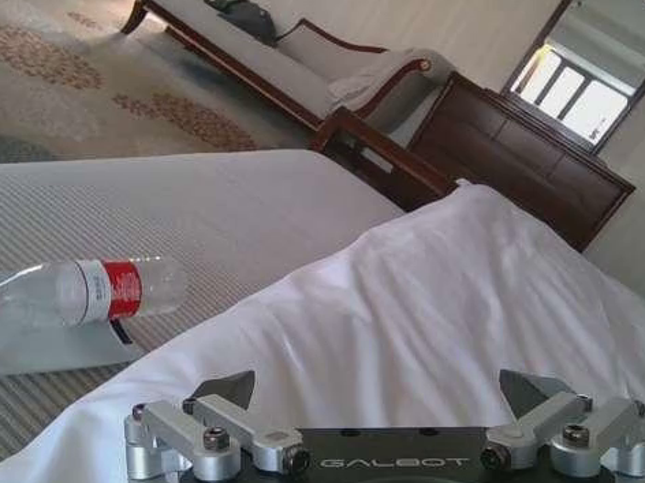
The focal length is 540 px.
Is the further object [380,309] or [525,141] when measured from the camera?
[525,141]

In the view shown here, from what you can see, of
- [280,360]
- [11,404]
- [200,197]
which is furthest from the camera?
[200,197]

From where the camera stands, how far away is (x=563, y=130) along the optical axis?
3204 mm

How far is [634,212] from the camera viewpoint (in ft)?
10.313

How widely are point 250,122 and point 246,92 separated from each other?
65.4 cm

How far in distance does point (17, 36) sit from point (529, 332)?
2572 mm

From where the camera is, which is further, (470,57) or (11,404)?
(470,57)

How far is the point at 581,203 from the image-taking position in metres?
2.842

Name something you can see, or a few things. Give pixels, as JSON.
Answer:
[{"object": "plastic water bottle", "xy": [62, 294]}]

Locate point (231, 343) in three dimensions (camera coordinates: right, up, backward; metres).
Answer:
(-0.060, -0.068, -0.360)

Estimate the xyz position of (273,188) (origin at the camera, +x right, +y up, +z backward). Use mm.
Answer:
(-106, 115, -1202)

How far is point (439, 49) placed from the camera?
3433mm

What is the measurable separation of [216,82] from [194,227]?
2.966 meters

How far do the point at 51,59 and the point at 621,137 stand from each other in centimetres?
303.5

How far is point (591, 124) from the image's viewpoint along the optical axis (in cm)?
314.2

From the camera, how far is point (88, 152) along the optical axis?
1.888 meters

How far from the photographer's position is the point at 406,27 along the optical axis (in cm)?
348.6

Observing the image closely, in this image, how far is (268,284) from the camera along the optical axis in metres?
0.837
